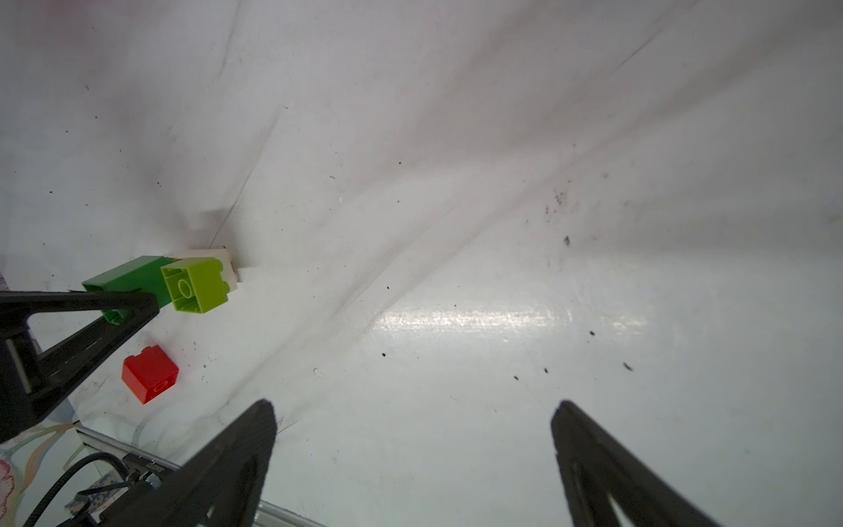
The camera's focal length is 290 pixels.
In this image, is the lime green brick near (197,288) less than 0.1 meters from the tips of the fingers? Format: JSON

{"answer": false}

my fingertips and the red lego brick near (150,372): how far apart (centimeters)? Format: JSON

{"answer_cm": 36.4}

